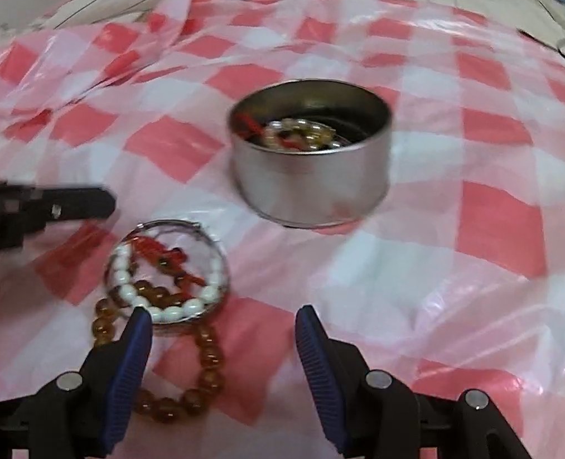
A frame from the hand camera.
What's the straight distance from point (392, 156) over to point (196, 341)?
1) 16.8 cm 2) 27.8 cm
1
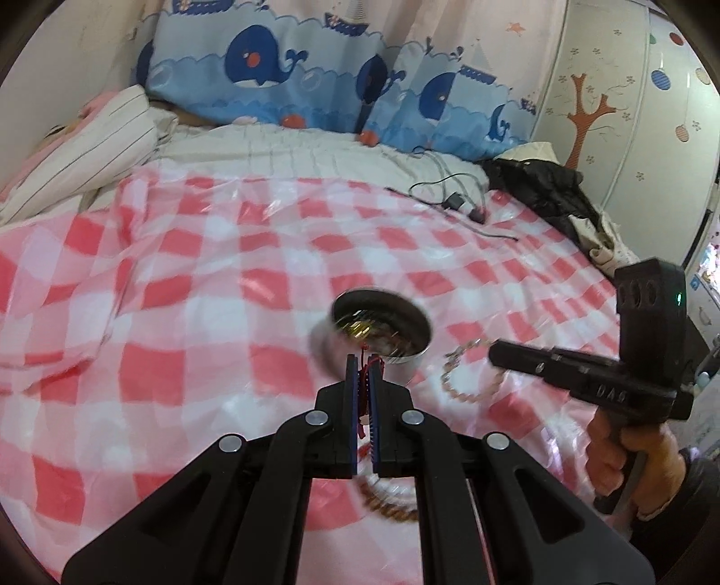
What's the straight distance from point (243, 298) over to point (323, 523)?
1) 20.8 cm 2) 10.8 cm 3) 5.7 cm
1
